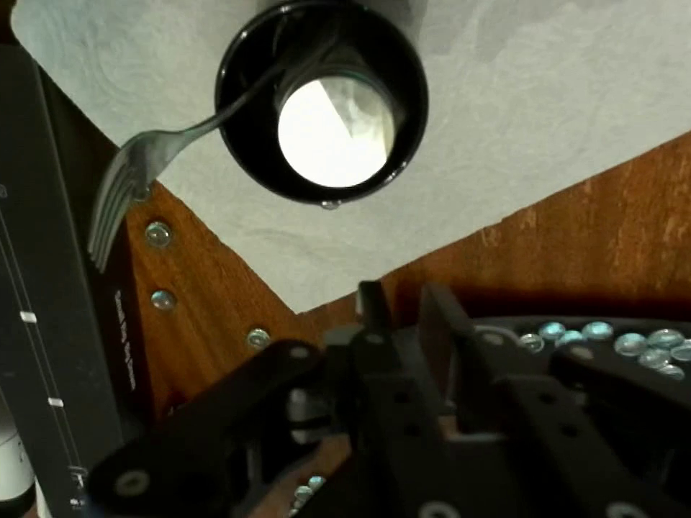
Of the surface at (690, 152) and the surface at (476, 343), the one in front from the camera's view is the surface at (476, 343).
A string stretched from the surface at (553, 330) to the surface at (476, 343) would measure 26.6 cm.
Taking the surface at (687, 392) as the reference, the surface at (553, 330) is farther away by 25.5 cm.
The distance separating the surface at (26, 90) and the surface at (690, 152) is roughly 34.2 cm.
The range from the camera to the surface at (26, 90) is 23.3 cm.
